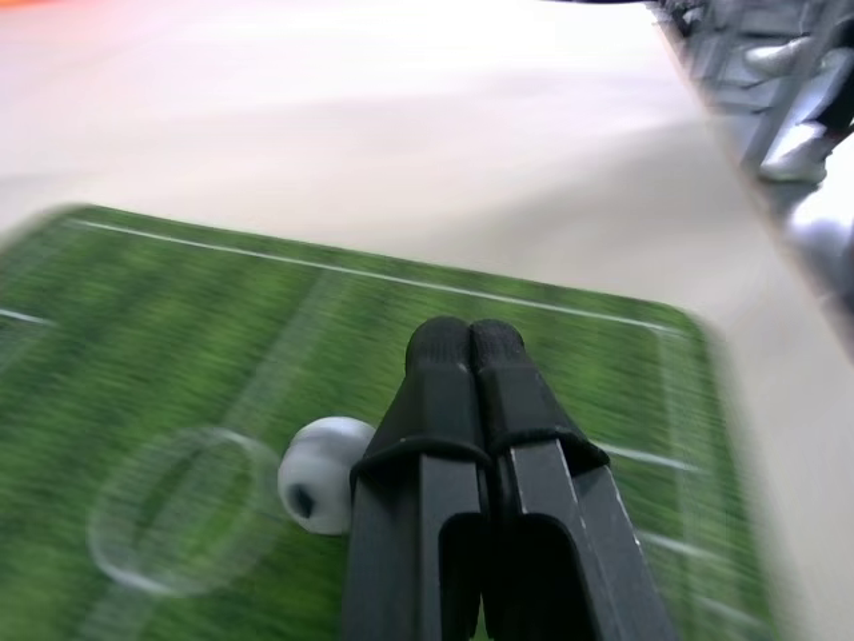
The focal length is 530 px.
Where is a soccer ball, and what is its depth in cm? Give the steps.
Pixel: (323, 473)
Edges: (305, 528), (335, 417)
Span in the image = √((335 - 305)² + (528 - 417)²) = 115 px
Actual span ≈ 2.3 cm
Depth = focal length · actual span / span in the image = 530 · 2.3 / 115 = 10.6 cm
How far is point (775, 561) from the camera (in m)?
0.107
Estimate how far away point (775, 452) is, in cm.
12.7
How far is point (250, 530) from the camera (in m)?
0.114
